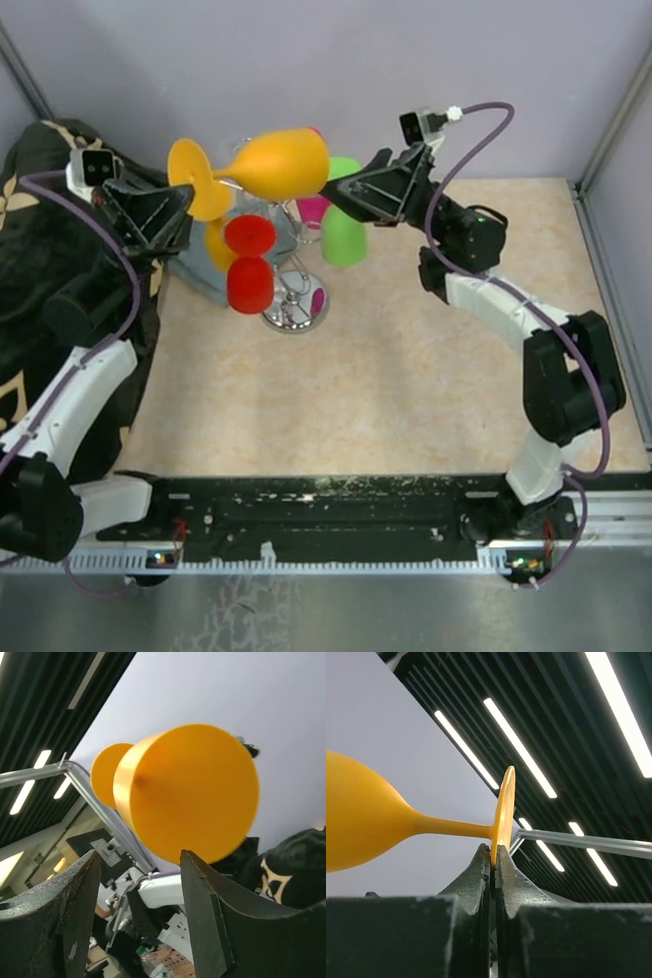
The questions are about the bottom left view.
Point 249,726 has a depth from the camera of 26.6 in.
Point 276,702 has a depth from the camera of 24.9 in.
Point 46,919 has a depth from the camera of 2.5 in.
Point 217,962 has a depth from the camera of 3.1 in.
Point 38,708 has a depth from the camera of 87.2 in.
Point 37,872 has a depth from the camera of 184.6 in.
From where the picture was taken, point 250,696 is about 25.7 in away.
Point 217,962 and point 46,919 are 2.0 in apart.
